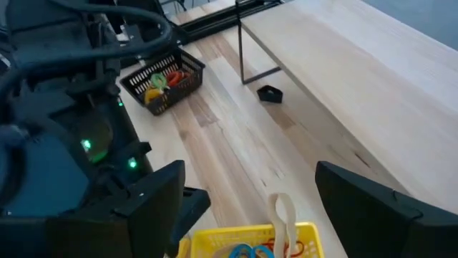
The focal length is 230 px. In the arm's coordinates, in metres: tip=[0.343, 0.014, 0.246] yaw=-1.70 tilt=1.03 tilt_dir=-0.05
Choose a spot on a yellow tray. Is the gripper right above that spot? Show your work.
Yellow tray: pixel (250, 240)
Where the gripper would land: (259, 233)
Gap right in the picture: about -0.014 m
Gap up in the picture: about 0.021 m, after correcting for the viewing angle (in raw pixels, the point is below the landing spot)
Picture right, in the arm's axes = (cos(yaw), sin(yaw)) = (cos(-1.70), sin(-1.70)) = (-0.129, -0.992)
Picture up, in the arm's axes = (-sin(yaw), cos(yaw)) = (0.992, -0.129)
Move = gap right * picture right + gap up * picture up = -0.014 * (-0.129, -0.992) + 0.021 * (0.992, -0.129) = (0.023, 0.011) m
New position = tip + move = (0.343, 0.014) + (0.023, 0.011) = (0.366, 0.025) m
Length of the move = sqrt(0.023^2 + 0.011^2) = 0.025 m
Lined up (within 0.02 m)? 0.025 >= 0.02, so no
